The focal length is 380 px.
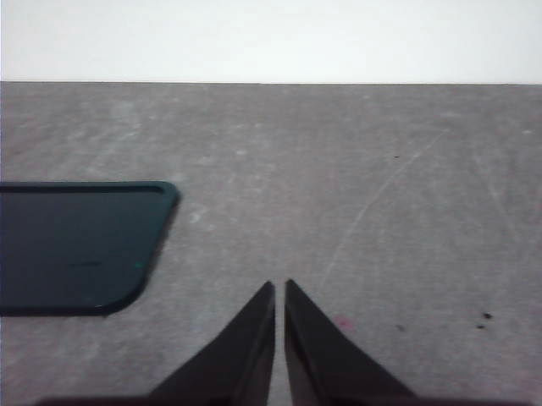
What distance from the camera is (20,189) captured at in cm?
38.0

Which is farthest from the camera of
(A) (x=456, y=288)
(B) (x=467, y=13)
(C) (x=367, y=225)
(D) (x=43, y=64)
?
(D) (x=43, y=64)

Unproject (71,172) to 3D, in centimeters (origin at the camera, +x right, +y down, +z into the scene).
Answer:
(-22.3, -3.1, 41.5)

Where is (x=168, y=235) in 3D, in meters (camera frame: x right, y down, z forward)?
(-0.093, 0.029, 0.327)

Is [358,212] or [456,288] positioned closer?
[456,288]

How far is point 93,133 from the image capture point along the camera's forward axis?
1.646 feet

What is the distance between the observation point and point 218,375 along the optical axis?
0.239ft

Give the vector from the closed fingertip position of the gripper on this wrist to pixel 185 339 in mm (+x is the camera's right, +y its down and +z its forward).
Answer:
(-59, 57, 118)

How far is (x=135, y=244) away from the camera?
311mm

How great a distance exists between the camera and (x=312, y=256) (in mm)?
308

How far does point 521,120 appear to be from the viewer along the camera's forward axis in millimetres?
556

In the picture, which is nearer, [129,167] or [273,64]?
[129,167]

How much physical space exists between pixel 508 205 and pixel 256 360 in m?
0.368

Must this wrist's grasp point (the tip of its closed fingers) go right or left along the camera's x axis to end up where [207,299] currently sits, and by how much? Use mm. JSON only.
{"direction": "left", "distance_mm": 51}

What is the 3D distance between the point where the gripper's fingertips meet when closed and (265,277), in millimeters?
166

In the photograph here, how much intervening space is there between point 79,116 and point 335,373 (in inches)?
22.91

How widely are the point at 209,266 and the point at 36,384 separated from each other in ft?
0.419

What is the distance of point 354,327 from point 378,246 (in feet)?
0.291

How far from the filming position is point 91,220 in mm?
339

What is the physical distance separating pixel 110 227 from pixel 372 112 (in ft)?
1.342

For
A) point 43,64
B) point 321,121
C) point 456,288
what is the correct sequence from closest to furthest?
point 456,288 < point 321,121 < point 43,64

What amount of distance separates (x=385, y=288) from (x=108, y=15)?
620 millimetres

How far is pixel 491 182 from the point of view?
0.407 metres

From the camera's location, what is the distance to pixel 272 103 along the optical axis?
1.982ft

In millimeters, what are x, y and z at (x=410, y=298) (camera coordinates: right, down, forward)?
(94, 68, 272)

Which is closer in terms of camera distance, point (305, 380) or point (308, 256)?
point (305, 380)

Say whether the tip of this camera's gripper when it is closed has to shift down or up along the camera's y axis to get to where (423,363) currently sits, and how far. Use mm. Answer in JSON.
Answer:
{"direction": "down", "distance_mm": 67}
